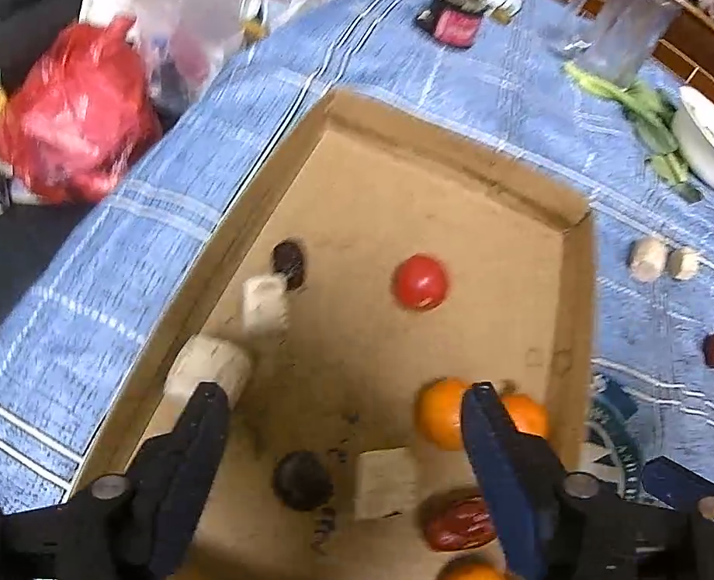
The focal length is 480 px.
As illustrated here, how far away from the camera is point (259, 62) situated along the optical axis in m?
0.352

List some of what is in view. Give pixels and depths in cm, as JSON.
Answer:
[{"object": "red bag", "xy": [76, 116], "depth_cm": 51.4}, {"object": "box", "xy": [580, 287], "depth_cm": 28.3}, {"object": "cloth", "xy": [270, 93], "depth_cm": 32.8}]

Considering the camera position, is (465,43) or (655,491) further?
(465,43)

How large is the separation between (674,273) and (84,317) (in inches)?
16.89

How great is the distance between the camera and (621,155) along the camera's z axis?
404 millimetres

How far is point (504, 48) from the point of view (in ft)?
1.535

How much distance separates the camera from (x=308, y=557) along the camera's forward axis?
0.192 metres

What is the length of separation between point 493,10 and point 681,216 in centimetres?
33.1

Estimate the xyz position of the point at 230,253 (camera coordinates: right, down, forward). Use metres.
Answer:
(-0.066, -0.019, 0.245)

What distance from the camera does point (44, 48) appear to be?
0.675 meters

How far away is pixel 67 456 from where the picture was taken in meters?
0.180

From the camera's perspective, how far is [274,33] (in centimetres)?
37.1

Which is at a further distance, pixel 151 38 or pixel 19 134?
pixel 151 38

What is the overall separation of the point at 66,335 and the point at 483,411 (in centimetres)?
20.5

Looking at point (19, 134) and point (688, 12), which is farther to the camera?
point (688, 12)

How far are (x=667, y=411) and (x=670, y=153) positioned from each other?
1.051ft

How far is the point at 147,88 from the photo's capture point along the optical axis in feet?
2.107

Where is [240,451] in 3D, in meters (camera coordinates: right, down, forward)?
(-0.054, 0.076, 0.210)
